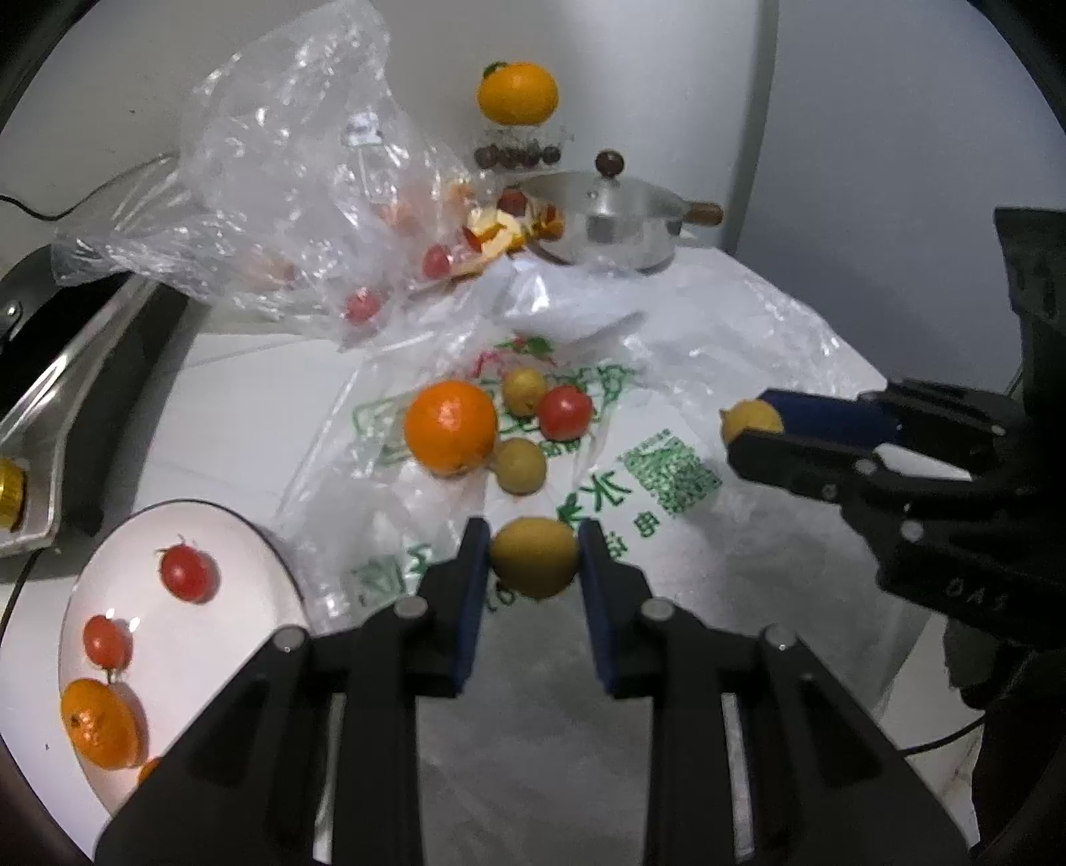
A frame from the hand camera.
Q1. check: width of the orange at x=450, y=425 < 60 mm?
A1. Yep

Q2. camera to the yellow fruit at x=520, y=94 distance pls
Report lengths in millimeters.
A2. About 348 mm.

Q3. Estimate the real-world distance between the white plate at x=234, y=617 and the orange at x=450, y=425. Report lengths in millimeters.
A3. Roughly 136 mm.

